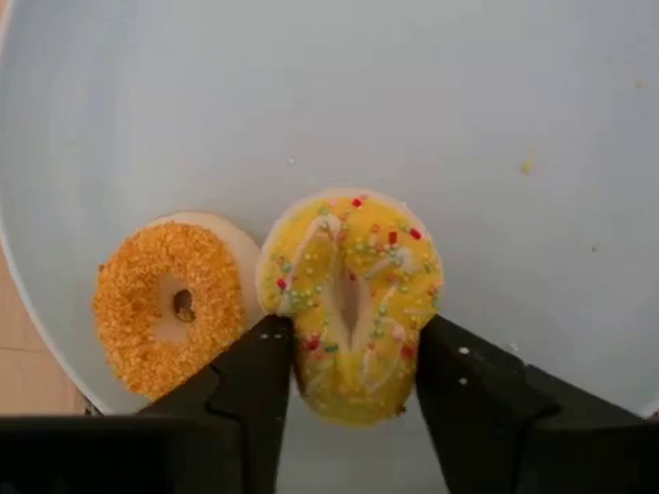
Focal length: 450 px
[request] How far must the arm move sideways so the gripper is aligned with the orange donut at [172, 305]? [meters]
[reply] Left by 0.044 m.
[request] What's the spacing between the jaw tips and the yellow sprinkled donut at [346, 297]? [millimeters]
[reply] 16 mm.
